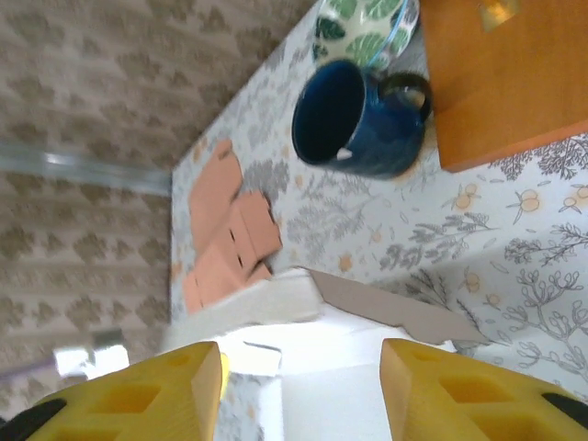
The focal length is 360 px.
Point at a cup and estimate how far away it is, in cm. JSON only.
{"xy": [337, 130], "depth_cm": 34.4}
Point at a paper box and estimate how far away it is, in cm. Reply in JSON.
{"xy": [323, 307], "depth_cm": 16.6}
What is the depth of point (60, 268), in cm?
74.6
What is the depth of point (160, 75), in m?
0.60
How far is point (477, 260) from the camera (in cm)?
26.7
